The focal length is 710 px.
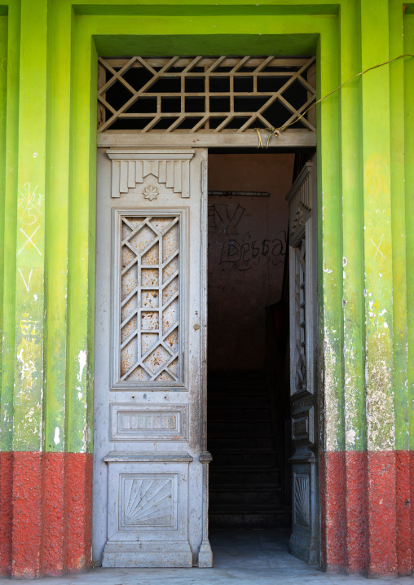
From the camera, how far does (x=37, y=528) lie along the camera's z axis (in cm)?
522

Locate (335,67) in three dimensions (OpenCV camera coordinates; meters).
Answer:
(1.06, -1.86, 5.88)

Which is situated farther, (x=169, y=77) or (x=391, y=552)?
(x=169, y=77)

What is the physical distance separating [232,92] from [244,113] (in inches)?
8.6

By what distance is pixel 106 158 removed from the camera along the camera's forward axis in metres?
6.16

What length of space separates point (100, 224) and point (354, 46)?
256cm

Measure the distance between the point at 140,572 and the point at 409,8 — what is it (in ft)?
16.5

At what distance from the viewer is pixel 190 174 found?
614 centimetres

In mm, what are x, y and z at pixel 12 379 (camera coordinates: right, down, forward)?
(-1508, 673, 5512)

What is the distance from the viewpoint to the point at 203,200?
611 cm

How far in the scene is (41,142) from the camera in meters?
5.58

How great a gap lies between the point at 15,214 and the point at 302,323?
8.70 ft

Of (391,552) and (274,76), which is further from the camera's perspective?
(274,76)

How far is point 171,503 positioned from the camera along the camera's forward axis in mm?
5723

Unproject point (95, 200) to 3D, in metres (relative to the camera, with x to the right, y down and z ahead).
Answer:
(-0.95, -0.78, 6.04)

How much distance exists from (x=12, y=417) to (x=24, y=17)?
317 cm

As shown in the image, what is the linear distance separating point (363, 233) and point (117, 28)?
2.65 meters

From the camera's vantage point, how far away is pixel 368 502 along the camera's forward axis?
5195mm

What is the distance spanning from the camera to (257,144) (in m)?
6.09

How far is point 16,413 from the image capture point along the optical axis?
5336mm
